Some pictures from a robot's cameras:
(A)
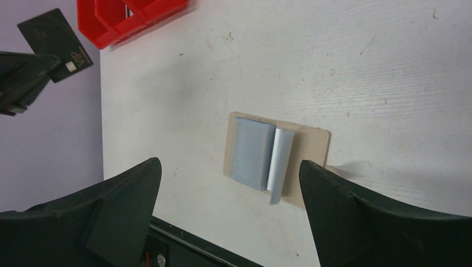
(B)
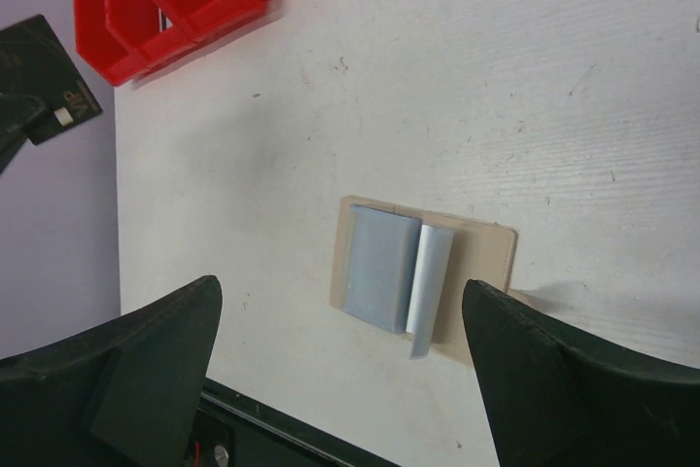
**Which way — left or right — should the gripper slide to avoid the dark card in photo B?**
Right

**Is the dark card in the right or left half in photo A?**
Left

